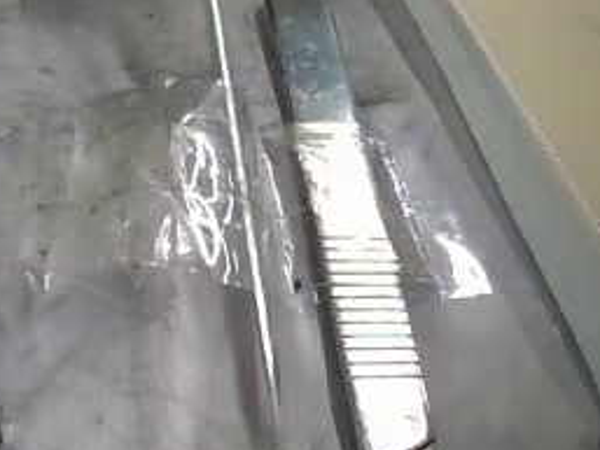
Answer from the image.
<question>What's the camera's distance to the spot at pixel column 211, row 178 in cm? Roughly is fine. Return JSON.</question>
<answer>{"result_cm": 13}</answer>
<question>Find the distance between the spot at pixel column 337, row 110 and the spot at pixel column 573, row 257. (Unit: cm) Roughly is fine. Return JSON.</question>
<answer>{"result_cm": 4}</answer>
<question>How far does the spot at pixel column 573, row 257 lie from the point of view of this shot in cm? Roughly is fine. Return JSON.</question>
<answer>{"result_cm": 12}</answer>
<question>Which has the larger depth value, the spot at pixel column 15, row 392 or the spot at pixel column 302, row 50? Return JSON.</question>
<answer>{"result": "spot at pixel column 302, row 50"}</answer>
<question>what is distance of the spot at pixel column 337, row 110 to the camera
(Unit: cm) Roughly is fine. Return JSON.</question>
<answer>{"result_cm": 14}</answer>
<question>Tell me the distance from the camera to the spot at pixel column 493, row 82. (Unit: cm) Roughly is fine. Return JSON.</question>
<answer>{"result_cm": 14}</answer>
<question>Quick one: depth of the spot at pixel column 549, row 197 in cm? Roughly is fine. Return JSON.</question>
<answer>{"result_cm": 13}</answer>
